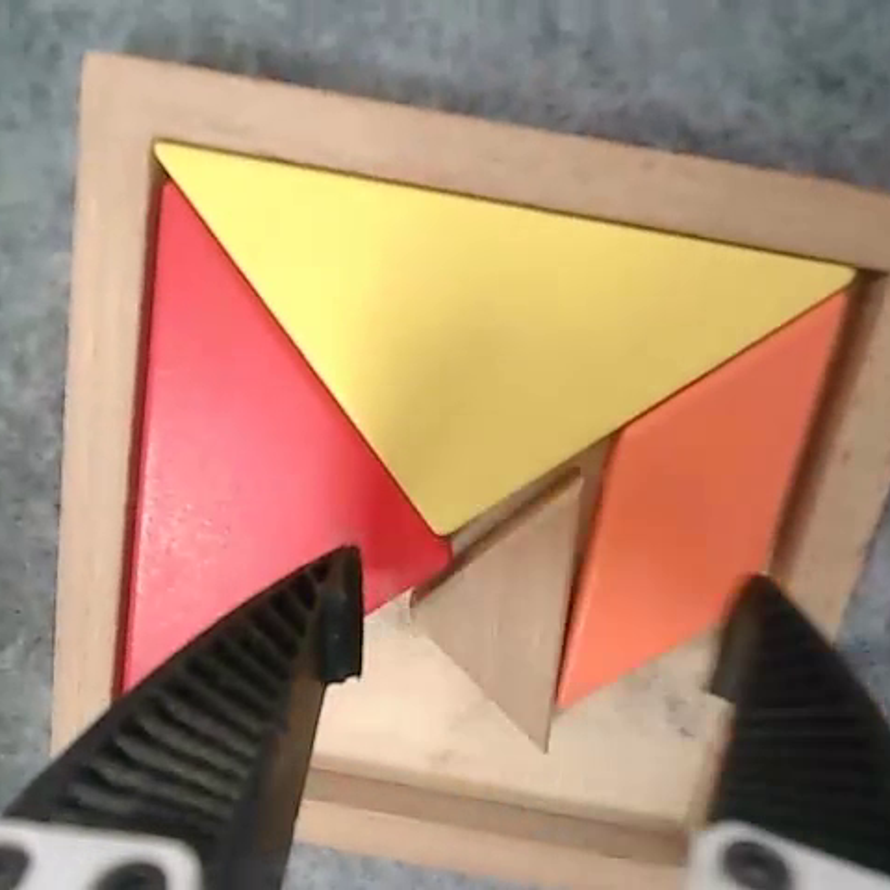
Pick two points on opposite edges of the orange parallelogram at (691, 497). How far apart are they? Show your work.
Actual size: about 2.6 cm
Endpoints: (605, 470), (777, 524)
Size in the image = sqrt((777 - 605)^2 + (524 - 470)^2) = 180 px
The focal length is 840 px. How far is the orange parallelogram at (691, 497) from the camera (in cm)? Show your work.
Distance = focal length * actual size / size in the image = 840 * 2.6 / 180 = 12.1 cm
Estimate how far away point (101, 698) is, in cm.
14.4
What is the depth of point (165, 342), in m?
0.125
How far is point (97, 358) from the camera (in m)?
0.127
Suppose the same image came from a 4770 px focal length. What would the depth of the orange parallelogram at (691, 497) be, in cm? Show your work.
Distance = focal length * actual size / size in the image = 4770 * 2.6 / 180 = 68.9 cm
